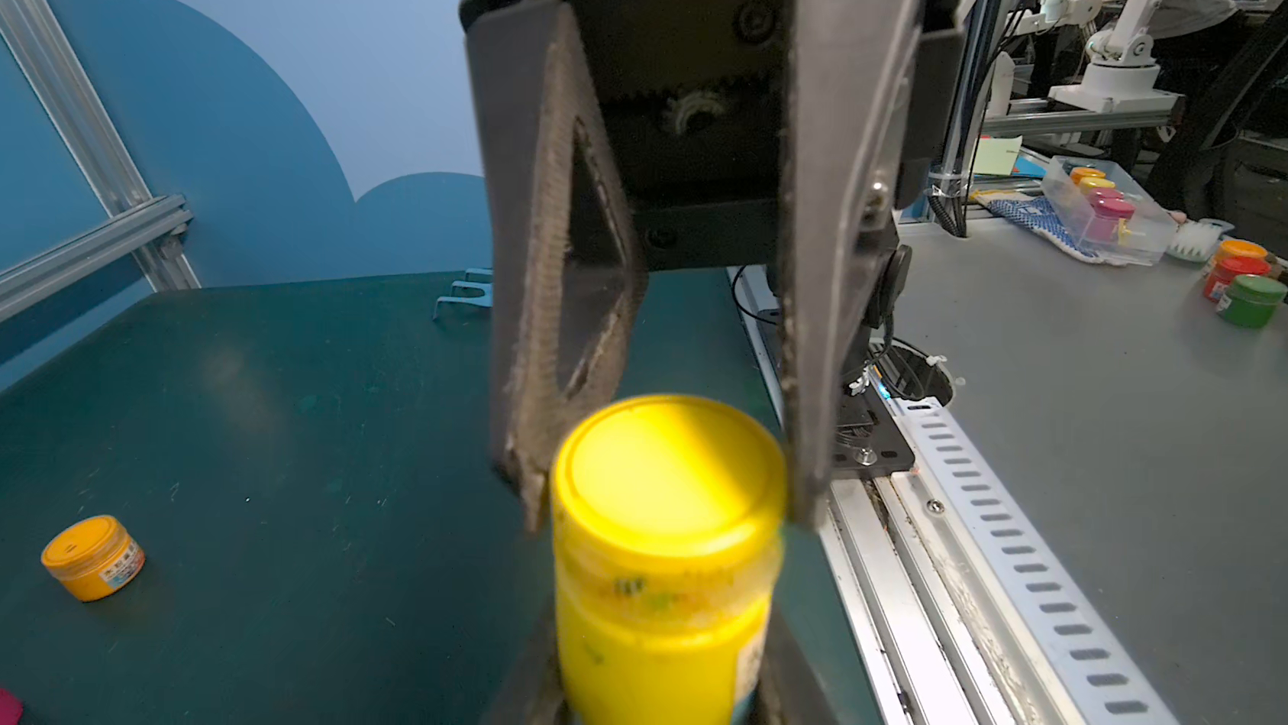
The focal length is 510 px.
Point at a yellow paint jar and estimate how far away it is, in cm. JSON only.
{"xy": [92, 558], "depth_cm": 28.7}
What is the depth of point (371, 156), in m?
0.590
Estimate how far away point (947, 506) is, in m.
0.330
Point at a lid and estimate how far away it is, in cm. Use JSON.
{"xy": [667, 471], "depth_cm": 6.5}
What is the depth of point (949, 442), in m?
0.373
